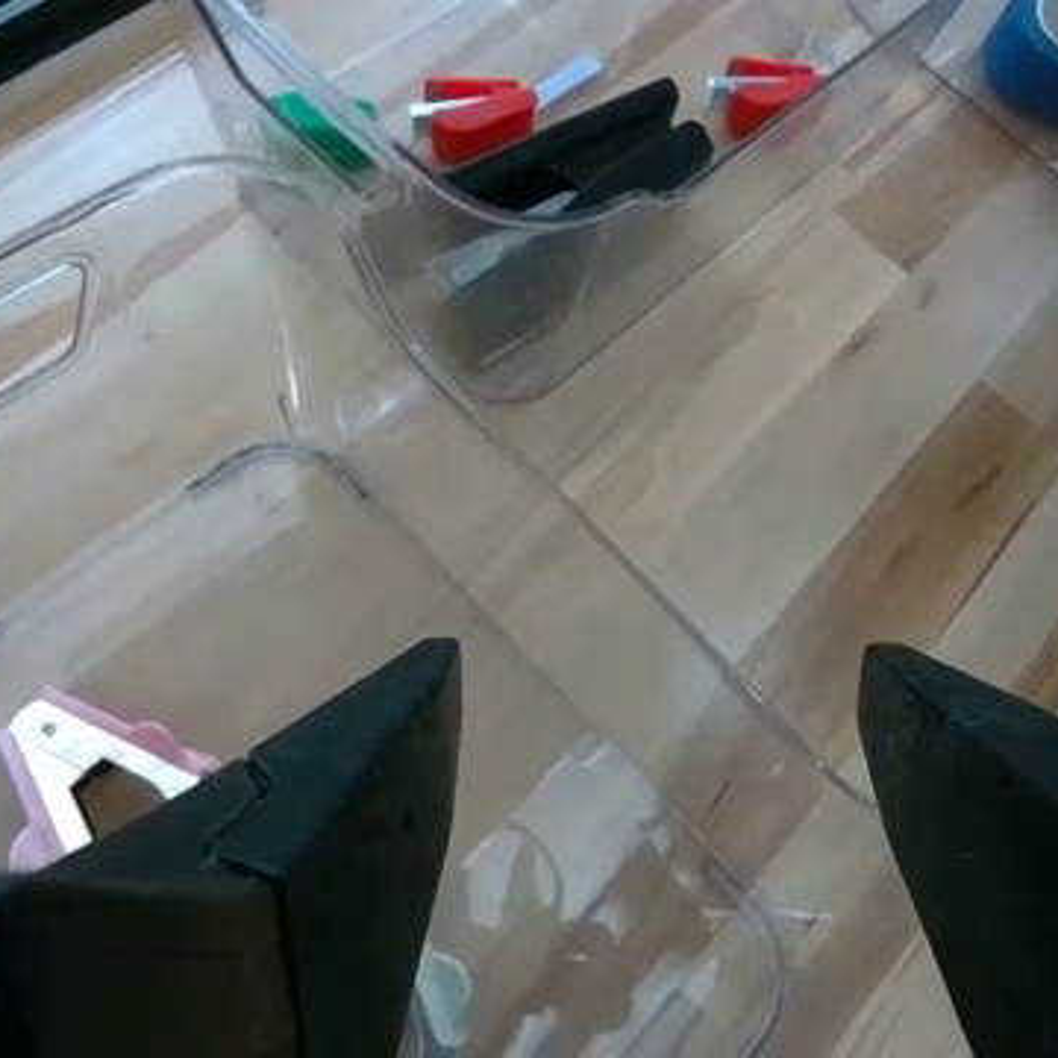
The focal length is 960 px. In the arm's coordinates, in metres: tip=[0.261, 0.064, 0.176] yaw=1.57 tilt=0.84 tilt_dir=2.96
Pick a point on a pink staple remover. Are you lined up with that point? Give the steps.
Pink staple remover: at (60, 739)
Spot straight below the gripper: (491, 890)
Gap right in the image ≈ -0.116 m
Gap up in the image ≈ 0.033 m
Image right, in the arm's axes = (cos(yaw), sin(yaw)) = (cos(1.57), sin(1.57)) = (0.001, 1.000)
Image up, in the arm's axes = (-sin(yaw), cos(yaw)) = (-1.000, 0.001)
Move = gap right × image right + gap up × image up = -0.116 × (0.001, 1.000) + 0.033 × (-1.000, 0.001) = (-0.033, -0.116) m
Target = tip + move = (0.261, 0.064) + (-0.033, -0.116) = (0.228, -0.052) m
Length of the move = √((-0.033)² + (-0.116)²) = 0.121 m
Lined up (within 0.02 m)? 0.121 ≥ 0.02, so no
